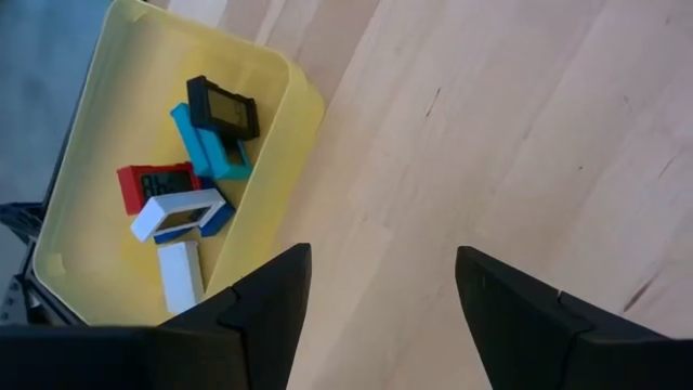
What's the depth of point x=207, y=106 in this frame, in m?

about 0.247 meters

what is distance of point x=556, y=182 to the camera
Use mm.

about 222 millimeters

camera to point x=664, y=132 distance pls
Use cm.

about 20.2 centimeters

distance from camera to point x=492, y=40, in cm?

about 23.6 centimeters

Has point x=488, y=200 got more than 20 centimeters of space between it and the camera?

yes

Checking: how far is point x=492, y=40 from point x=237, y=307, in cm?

about 24.3 centimeters

